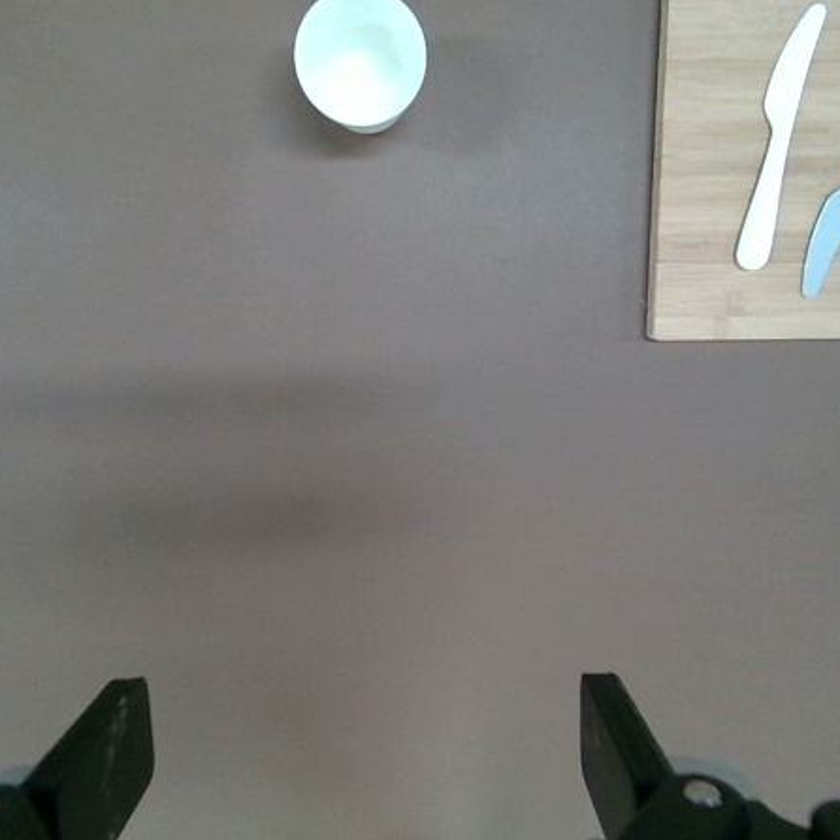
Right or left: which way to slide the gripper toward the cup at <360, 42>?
It's left for the cup at <360, 42>.
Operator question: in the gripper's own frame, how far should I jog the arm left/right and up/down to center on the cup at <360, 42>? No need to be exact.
You'd move 20 millimetres to the left and 270 millimetres up.
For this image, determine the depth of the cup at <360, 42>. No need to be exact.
The cup at <360, 42> sits about 471 millimetres away.
